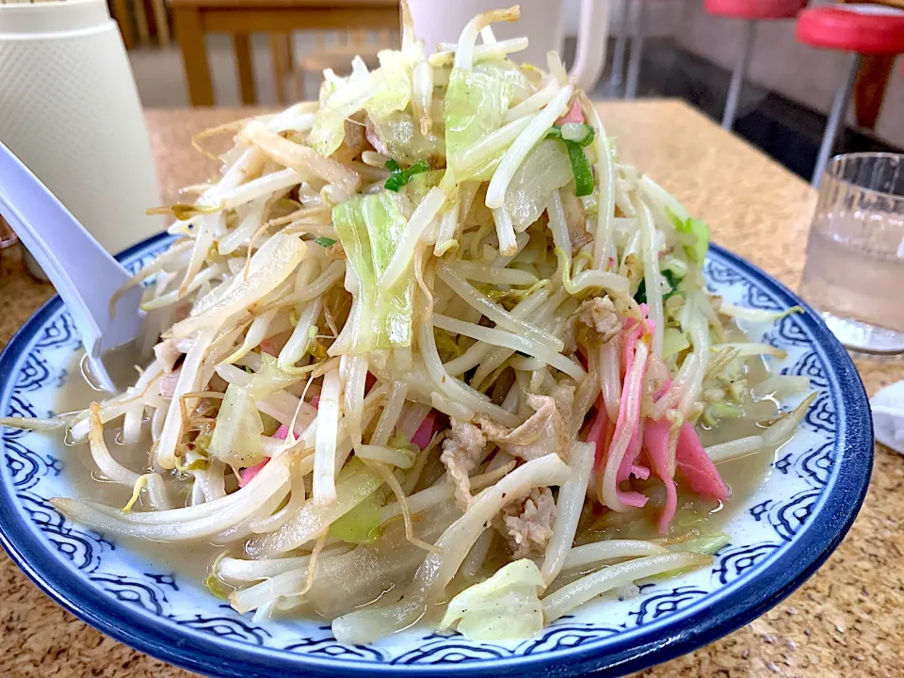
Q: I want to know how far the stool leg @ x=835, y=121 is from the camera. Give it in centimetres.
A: about 206.2 cm
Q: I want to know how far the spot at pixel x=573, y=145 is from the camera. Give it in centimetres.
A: about 73.2 cm
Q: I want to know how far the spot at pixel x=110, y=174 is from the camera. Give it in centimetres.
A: about 96.2 cm
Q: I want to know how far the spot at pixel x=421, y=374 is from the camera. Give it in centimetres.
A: about 71.1 cm
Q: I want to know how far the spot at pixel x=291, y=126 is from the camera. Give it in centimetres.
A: about 76.6 cm
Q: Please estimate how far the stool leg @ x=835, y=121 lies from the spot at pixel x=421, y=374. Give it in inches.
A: about 65.9 in
